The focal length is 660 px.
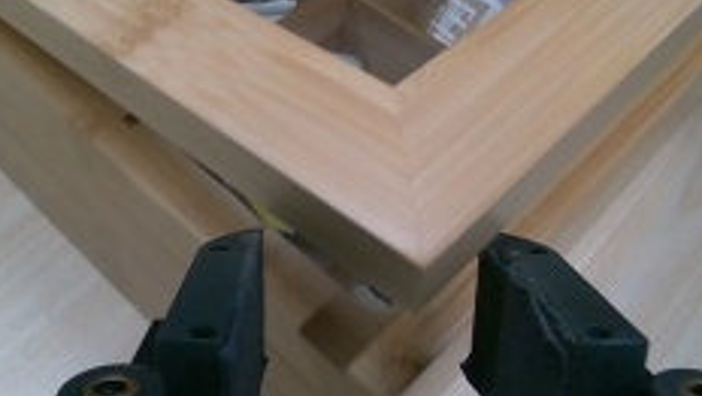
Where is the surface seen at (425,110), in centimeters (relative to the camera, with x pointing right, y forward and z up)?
(1.0, 9.2, 1.2)

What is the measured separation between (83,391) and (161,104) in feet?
0.15

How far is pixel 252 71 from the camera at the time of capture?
0.10m

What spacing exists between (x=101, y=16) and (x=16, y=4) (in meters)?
0.02

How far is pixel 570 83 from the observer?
9.8cm

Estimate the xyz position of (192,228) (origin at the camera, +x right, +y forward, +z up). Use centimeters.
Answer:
(-2.7, 11.1, -0.5)

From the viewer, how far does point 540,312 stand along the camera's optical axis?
0.254 ft

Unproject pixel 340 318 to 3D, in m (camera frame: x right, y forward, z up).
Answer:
(-0.002, 0.116, -0.022)

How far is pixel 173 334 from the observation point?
0.07 metres

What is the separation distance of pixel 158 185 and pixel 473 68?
2.29 inches

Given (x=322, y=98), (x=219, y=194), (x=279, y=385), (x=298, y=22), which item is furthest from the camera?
(x=298, y=22)

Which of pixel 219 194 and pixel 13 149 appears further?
pixel 13 149

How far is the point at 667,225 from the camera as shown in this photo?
9.37 inches

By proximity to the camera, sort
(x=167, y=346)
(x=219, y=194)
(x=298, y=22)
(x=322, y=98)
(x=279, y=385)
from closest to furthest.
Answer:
(x=167, y=346) → (x=322, y=98) → (x=219, y=194) → (x=279, y=385) → (x=298, y=22)

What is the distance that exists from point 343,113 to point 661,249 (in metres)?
0.18

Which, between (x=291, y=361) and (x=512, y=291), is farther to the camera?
(x=291, y=361)

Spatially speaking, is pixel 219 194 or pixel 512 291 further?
pixel 219 194

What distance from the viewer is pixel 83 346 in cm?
18.3

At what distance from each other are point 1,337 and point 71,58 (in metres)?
0.11

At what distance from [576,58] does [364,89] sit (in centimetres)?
3.3

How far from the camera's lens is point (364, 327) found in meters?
0.12

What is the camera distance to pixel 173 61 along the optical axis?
0.317ft

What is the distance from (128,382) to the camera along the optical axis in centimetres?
6.8
